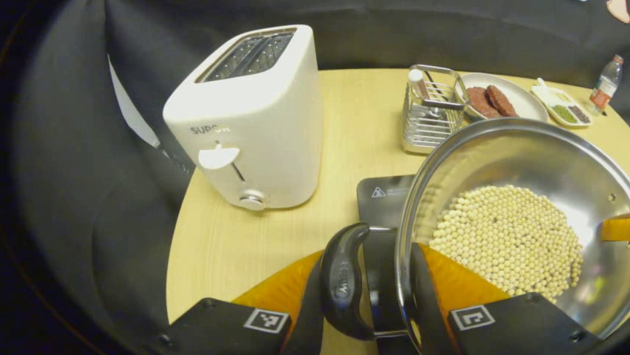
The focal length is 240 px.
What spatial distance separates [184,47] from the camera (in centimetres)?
39.7

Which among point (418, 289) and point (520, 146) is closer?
point (418, 289)

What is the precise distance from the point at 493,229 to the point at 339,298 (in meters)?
0.162

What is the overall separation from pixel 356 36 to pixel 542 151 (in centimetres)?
42.0

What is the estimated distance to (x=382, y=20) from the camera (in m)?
0.359

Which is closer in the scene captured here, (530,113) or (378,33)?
(530,113)

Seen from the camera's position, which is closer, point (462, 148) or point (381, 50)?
point (462, 148)

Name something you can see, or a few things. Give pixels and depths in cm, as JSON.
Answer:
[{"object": "steel pot", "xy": [544, 175], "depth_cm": 16.7}]

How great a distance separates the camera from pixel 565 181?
0.151 meters

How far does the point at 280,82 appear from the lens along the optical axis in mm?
178

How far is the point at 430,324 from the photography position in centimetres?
6.7

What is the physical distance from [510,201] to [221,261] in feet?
1.143

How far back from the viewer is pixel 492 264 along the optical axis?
15.0cm

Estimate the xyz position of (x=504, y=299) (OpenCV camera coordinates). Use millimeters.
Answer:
(69, 61, 60)

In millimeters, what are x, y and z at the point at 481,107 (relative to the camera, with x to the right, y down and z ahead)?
(264, -124, 295)

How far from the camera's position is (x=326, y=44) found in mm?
420

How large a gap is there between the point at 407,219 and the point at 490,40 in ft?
1.737

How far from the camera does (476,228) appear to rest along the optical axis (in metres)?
0.172
